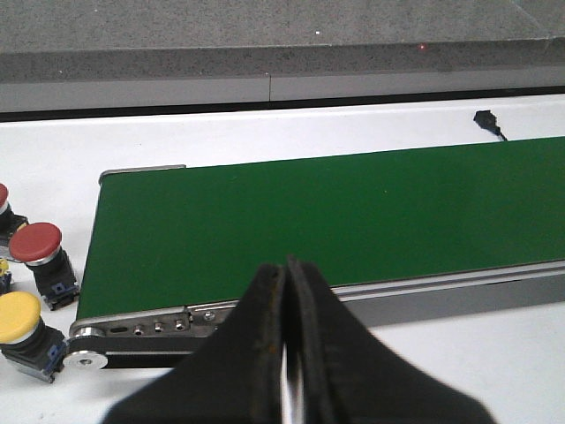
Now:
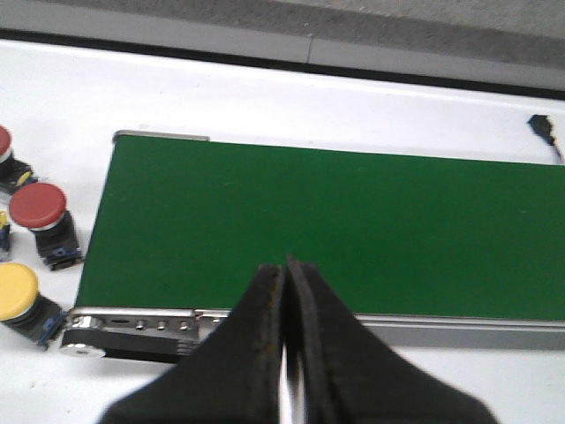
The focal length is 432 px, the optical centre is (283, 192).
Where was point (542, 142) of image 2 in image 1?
[489, 133]
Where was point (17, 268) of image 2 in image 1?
[17, 296]
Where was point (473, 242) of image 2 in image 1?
[438, 214]
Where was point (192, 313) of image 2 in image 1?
[184, 309]
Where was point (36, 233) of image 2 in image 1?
[34, 269]
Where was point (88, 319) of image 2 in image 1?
[89, 330]
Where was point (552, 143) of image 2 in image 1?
[498, 132]
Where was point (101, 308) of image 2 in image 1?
[101, 317]
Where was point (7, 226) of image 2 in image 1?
[8, 276]
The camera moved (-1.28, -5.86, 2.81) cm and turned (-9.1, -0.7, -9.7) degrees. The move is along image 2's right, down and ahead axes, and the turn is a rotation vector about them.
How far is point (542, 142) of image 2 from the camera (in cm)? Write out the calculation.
In image 1: (489, 133)
Lens distortion: small
Without the rotation = (489, 133) rotated by (9.1, 0.7, 9.7) degrees = (515, 99)
Disparity in y = 99 - 142 = -43 px
Pixels from centre = 99 - 192 = -93 px
Depth = (focal length * move down - pixels from centre * move ahead) / disparity = (432 * (-5.86) - (-93) * 2.81) / (-43) = (-2531.52 - (-261.33)) / (-43) = -2270.19 / (-43) = 52.8 cm
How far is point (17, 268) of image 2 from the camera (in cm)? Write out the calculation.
In image 1: (17, 296)
Lens distortion: small
Without the rotation = (17, 296) rotated by (9.1, 0.7, 9.7) degrees = (21, 181)
Disparity in y = 181 - 268 = -87 px
Pixels from centre = 181 - 192 = -11 px
Depth = (focal length * move down - pixels from centre * move ahead) / disparity = (432 * (-5.86) - (-11) * 2.81) / (-87) = (-2531.52 - (-30.91)) / (-87) = -2500.61 / (-87) = 28.7 cm
